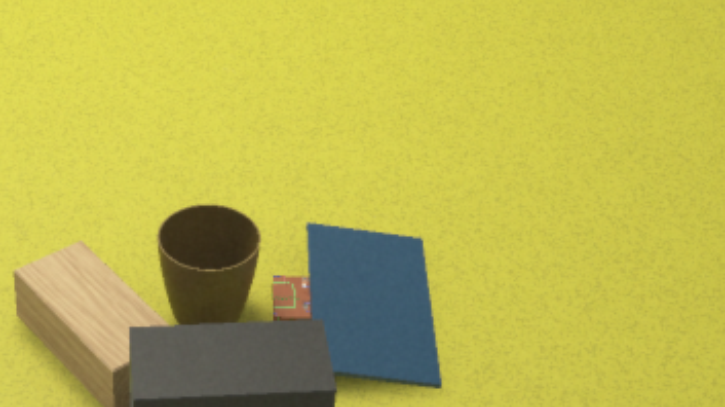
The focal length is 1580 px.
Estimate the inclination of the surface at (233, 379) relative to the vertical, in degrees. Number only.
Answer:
90
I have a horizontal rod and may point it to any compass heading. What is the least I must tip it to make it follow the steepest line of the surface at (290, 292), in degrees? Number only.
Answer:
0
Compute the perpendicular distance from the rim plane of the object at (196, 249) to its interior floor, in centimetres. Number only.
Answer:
6.4
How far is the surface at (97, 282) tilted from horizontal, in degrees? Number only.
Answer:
0
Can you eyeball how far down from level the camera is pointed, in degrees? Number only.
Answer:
39
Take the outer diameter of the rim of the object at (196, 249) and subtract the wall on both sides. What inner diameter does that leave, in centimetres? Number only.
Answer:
6.8
